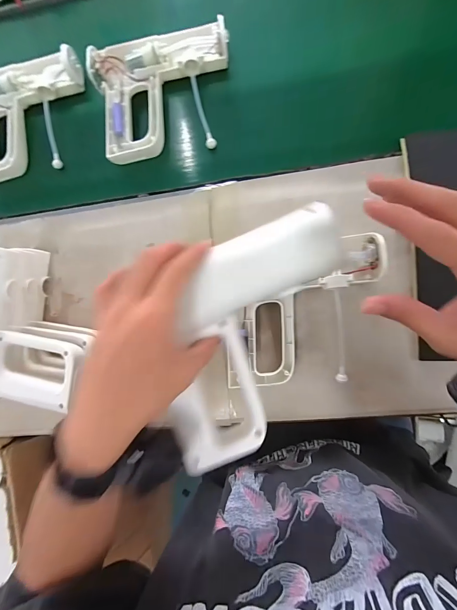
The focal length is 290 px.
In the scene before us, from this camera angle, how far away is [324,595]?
0.689 ft

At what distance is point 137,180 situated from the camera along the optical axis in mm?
502

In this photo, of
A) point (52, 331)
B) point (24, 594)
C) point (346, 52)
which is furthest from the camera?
point (346, 52)

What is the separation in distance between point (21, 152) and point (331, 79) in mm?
943

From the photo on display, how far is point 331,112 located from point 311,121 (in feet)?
0.25

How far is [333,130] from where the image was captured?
3.324ft

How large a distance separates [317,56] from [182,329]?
1.10 m

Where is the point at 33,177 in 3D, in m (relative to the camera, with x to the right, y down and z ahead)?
(-0.340, -0.223, 0.503)

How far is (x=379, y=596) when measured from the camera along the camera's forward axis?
195mm

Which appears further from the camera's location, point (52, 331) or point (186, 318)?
point (52, 331)

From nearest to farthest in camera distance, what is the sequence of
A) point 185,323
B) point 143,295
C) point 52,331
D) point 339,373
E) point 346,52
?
point 143,295 → point 185,323 → point 339,373 → point 52,331 → point 346,52

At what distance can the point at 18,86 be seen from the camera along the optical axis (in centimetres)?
47.3

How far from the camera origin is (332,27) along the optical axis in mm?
831

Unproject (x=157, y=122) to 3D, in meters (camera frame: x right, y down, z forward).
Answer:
(-0.108, -0.278, 0.439)

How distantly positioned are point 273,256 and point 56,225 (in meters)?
0.37

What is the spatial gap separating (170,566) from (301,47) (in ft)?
4.19

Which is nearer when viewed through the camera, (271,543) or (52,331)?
(271,543)

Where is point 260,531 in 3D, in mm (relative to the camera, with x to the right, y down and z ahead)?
(33, 233, 297)

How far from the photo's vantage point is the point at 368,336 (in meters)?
0.40

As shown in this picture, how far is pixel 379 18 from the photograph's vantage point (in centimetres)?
75.9

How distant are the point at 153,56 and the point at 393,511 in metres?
0.66

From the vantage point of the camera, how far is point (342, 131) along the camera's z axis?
3.266 ft

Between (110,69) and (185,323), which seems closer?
(185,323)
